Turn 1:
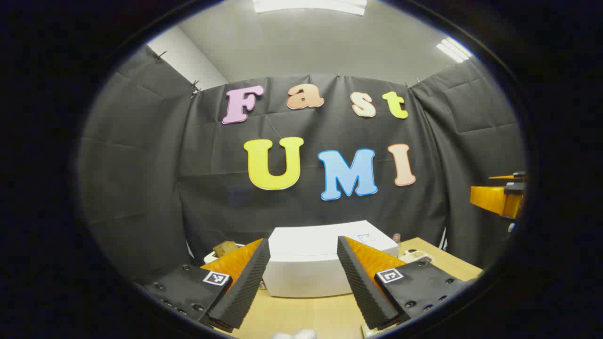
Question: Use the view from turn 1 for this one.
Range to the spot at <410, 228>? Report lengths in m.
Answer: Relative to the camera, the spot at <410, 228> sits at a depth of 0.763 meters.

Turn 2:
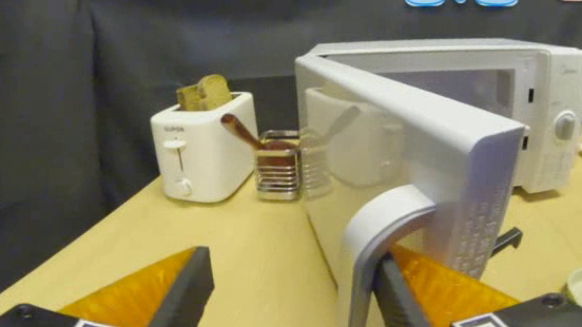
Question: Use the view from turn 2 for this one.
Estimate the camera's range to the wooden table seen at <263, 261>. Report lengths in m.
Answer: The depth at the wooden table seen at <263, 261> is 0.451 meters.

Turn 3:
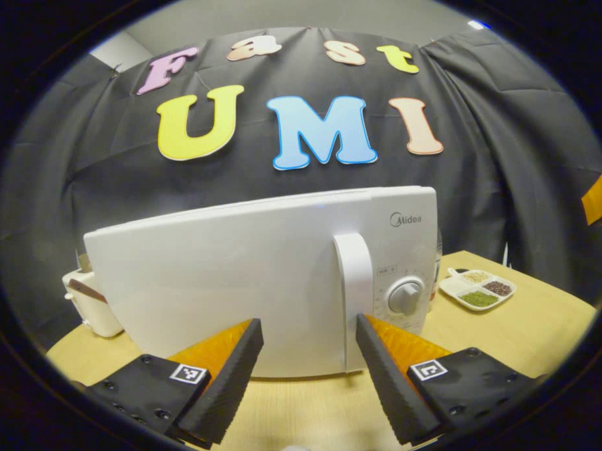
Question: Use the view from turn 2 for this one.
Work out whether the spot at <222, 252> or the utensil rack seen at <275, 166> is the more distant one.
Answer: In terms of distance to the camera, between the spot at <222, 252> and the utensil rack seen at <275, 166> the larger belongs to the utensil rack seen at <275, 166>.

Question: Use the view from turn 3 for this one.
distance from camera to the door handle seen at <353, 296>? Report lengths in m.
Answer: Measured from the camera, the door handle seen at <353, 296> is 0.147 meters away.

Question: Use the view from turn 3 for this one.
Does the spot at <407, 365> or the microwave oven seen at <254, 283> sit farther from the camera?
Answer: Between the microwave oven seen at <254, 283> and the spot at <407, 365>, the one that lies farther from the camera is the microwave oven seen at <254, 283>.

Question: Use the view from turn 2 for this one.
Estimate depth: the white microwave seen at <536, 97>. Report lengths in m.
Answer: The white microwave seen at <536, 97> is at a depth of 0.409 meters.

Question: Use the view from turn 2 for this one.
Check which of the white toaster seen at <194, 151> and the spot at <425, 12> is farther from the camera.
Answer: Measured from the camera, the farther of the white toaster seen at <194, 151> and the spot at <425, 12> is the spot at <425, 12>.

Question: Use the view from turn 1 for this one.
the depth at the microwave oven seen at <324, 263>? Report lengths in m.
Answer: The distance from the camera to the microwave oven seen at <324, 263> is 0.346 meters.

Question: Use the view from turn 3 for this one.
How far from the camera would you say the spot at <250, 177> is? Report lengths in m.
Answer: In camera coordinates, the spot at <250, 177> has a depth of 0.625 meters.

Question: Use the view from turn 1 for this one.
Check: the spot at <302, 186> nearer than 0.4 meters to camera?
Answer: No

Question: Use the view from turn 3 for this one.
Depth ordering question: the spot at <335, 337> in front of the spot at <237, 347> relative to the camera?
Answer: No

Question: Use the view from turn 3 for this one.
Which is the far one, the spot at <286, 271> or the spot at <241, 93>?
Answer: Ranking the spot at <286, 271> and the spot at <241, 93> by depth, the farther comes out as the spot at <241, 93>.

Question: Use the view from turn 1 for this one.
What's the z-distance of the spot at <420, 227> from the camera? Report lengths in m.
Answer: By my estimate, the spot at <420, 227> is 0.754 meters from the camera.

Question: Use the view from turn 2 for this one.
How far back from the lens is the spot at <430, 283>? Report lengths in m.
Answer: The depth of the spot at <430, 283> is 0.114 meters.

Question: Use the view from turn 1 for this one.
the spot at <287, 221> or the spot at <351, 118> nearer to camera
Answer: The spot at <287, 221> and the spot at <351, 118> differ in depth, and the closer of them is the spot at <287, 221>.

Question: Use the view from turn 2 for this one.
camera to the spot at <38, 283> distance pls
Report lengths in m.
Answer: The distance between the lens and the spot at <38, 283> is 0.342 meters.

